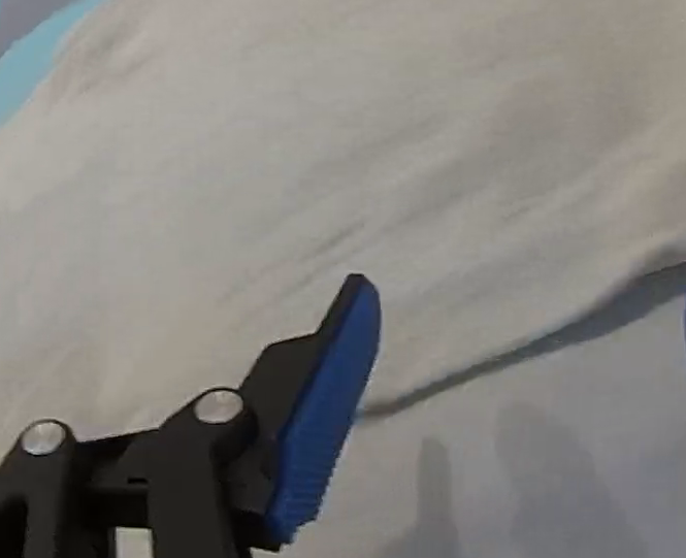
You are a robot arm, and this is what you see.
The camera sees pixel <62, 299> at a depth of 0.204 metres.
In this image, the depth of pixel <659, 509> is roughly 0.121 metres.
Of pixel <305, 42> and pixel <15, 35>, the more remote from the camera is pixel <15, 35>.
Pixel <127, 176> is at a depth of 0.221 metres.
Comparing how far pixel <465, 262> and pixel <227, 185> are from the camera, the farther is pixel <227, 185>.
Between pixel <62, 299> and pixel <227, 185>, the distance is 0.072 metres.
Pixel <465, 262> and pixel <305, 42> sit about 0.110 metres from each other.
